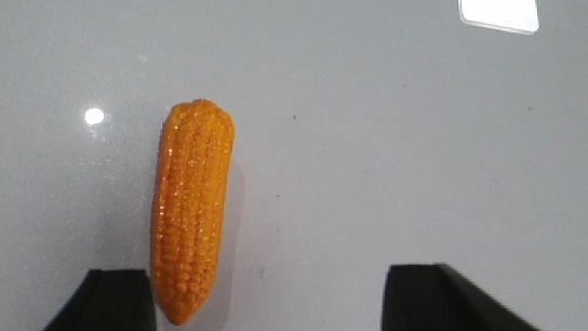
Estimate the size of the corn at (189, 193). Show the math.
Real size ≈ 13.5 cm
Edge pixels: (173, 322), (202, 99)
Size in the image = √((202 - 173)² + (322 - 99)²) = 225 px
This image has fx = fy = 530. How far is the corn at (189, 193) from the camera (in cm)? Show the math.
Depth = focal length × real size / size in the image = 530 × 13.5 / 225 = 31.8 cm
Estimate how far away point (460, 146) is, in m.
0.396
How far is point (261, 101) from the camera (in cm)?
39.0
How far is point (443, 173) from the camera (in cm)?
38.3
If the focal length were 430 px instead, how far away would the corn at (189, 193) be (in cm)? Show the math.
Depth = focal length × real size / size in the image = 430 × 13.5 / 225 = 25.8 cm
